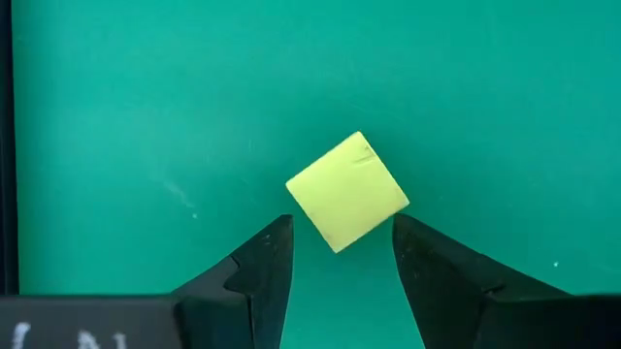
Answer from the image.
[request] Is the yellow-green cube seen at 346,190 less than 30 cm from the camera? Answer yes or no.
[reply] yes
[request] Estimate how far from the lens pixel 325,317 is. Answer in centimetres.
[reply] Roughly 12.2 cm from the viewpoint.
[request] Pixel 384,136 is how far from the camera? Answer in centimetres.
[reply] Close to 11.3 cm.
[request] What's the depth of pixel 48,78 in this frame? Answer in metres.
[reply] Somewhere near 0.120 m.
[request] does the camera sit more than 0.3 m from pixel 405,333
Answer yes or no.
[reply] no
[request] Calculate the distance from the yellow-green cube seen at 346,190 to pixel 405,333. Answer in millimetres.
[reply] Estimated: 62 mm.
